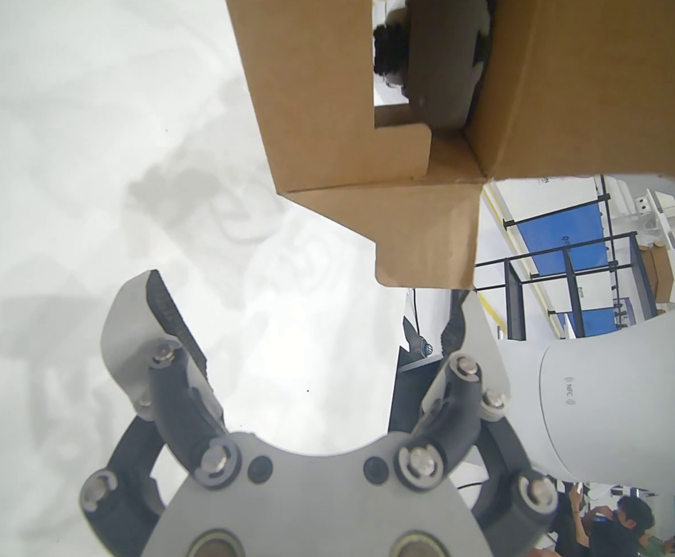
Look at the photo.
**Question:** What depth would a depth sensor at the camera report for the carton seen at 337,77?
**Answer:** 7.9 cm.

**Question:** What depth would a depth sensor at the camera report for the spot at 341,104?
**Answer:** 8.4 cm.

**Question:** What depth would a depth sensor at the camera report for the spot at 561,144?
**Answer:** 7.2 cm.

**Question:** What depth would a depth sensor at the camera report for the spot at 78,185?
**Answer:** 16.6 cm.

